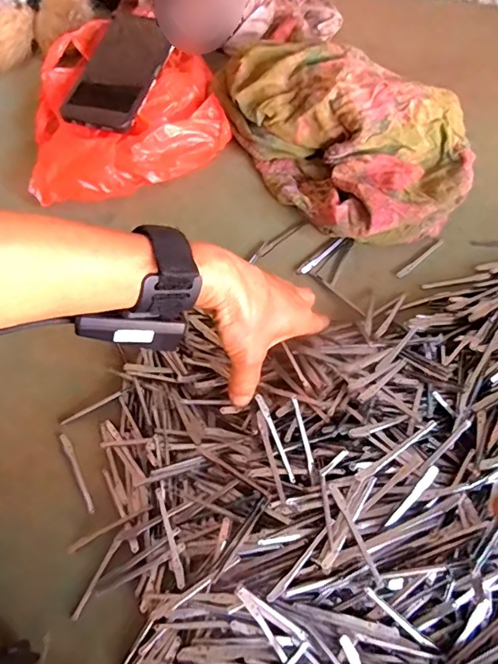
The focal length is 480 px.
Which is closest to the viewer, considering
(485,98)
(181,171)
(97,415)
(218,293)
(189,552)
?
(218,293)

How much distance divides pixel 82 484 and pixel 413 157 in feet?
1.43

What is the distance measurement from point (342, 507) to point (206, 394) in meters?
0.14

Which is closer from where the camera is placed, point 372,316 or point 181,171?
point 372,316

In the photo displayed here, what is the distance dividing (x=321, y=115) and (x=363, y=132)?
0.05 m

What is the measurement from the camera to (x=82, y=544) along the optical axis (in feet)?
1.15

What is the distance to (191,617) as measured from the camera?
12.88 inches

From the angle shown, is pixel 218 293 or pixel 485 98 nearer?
pixel 218 293

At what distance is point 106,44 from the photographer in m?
0.87

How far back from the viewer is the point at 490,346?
0.39 metres

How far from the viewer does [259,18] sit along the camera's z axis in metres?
0.58

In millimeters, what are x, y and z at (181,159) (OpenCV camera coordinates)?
(-71, -181, 508)

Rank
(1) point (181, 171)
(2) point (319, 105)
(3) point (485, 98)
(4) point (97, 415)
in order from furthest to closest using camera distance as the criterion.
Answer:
(3) point (485, 98) > (1) point (181, 171) > (2) point (319, 105) > (4) point (97, 415)

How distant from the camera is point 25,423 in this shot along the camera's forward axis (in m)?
0.40

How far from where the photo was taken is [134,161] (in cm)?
49.7

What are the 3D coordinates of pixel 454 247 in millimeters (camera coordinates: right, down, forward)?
(206, -85, 484)

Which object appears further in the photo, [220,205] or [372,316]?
[220,205]

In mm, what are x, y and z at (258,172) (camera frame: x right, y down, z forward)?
(10, -174, 527)

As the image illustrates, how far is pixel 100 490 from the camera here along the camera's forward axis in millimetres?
371

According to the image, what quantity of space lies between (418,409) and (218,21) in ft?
1.94

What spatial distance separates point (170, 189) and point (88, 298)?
0.29 meters

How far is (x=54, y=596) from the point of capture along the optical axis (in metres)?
0.34

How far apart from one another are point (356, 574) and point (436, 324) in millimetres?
222
